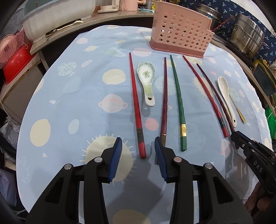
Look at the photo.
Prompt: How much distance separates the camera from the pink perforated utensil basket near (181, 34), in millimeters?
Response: 210mm.

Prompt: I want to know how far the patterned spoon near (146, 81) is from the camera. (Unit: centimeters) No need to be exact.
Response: 19cm.

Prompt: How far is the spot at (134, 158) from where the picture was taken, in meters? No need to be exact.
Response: 0.13m.

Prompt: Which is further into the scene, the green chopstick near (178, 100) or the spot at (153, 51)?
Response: The spot at (153, 51).

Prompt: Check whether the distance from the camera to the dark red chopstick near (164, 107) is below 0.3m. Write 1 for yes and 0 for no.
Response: 1

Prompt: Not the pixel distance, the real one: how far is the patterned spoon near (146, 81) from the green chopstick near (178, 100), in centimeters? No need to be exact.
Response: 7cm.

